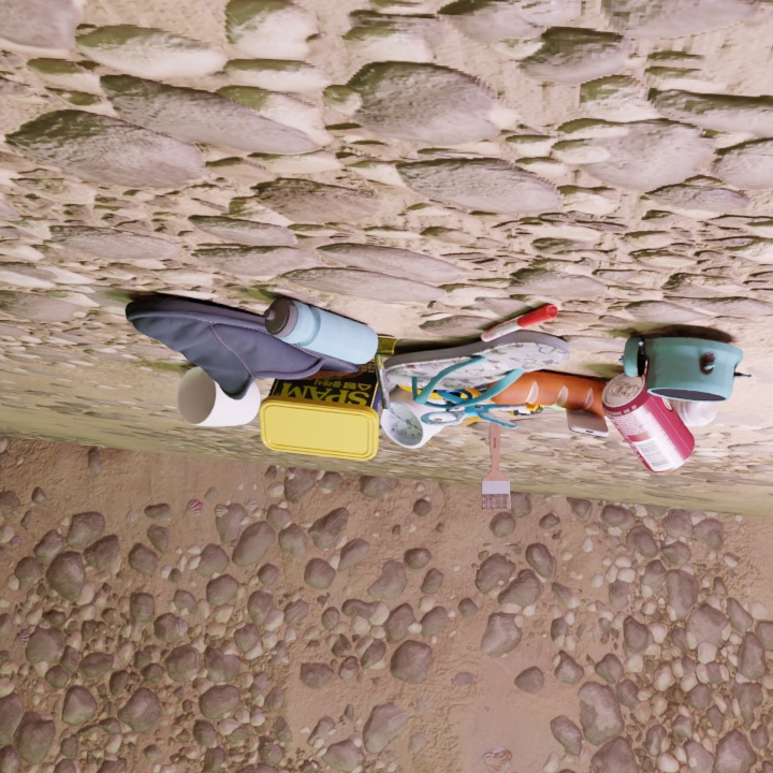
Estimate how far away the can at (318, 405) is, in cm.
116.0
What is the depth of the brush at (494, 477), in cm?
153.7
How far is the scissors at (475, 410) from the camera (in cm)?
111.7
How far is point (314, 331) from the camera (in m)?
0.929
